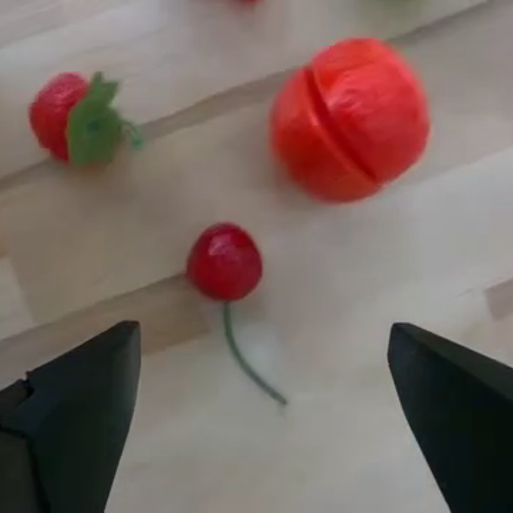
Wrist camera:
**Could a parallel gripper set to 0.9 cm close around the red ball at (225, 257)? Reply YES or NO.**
NO

